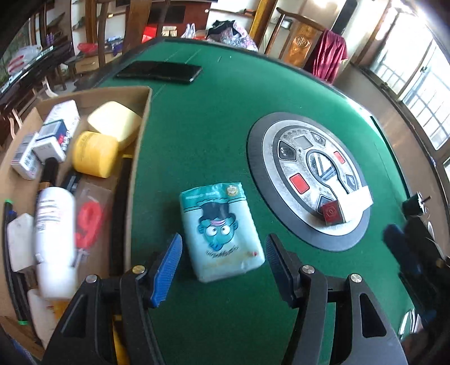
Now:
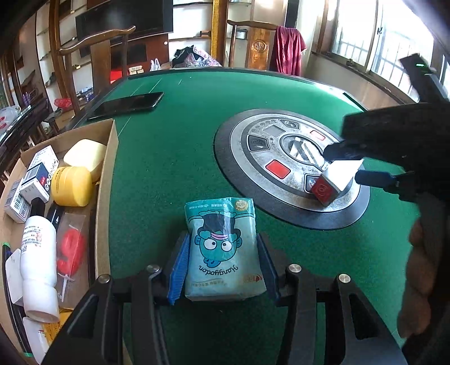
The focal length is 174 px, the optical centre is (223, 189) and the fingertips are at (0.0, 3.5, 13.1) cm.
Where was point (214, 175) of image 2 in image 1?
[244, 175]
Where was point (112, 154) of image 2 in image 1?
[144, 126]
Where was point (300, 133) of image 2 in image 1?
[325, 151]
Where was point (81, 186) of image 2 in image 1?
[108, 157]
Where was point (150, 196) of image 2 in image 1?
[178, 180]
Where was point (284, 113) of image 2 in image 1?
[315, 125]
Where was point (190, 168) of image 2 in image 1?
[221, 160]
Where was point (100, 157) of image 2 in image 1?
[131, 127]
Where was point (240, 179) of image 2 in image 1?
[265, 184]
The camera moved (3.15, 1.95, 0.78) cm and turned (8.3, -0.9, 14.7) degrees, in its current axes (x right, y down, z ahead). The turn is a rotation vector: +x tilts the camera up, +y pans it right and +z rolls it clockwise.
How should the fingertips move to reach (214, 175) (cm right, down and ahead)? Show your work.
Match in image 1: (244, 175)
Lens distortion: small
Without the rotation = (244, 175) rotated by (-8.3, 0.9, -14.7) degrees = (246, 195)
Shift in x = 246 − 214 = 32 px
Pixels from centre = 246 − 223 = 23 px
Depth = (focal length × move right − pixels from centre × move ahead) / shift = (174 × 3.15 − 23 × 0.78) / 32 = (548.1 − 17.94) / 32 = 530.16 / 32 = 16.6 cm
Right of the camera = (x − centre x) × depth / focal length = (214 − 223) × 16.6 / 174 = -0.9 cm
Down from the camera = (y − centre y) × depth / focal length = (175 − 189) × 16.6 / 174 = -1.3 cm
From the fingertips = (right, down, depth) − fingertips = (-0.9, -1.3, 16.6) − (0.0, 3.5, 13.1) = (-0.9, -4.8, 3.5) cm
Would closing now pinch that exact spot? no
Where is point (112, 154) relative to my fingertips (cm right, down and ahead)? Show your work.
Match in image 1: (144, 126)
Lens distortion: too large to triangulate
Depth ≈ 16.5 cm
Right of the camera ≈ -12.6 cm
Down from the camera ≈ -4.1 cm
From the fingertips = (right, down, depth) − fingertips = (-12.6, -4.1, 16.5) − (0.0, 3.5, 13.1) = (-12.6, -7.6, 3.4) cm
Would closing now pinch that exact spot? no
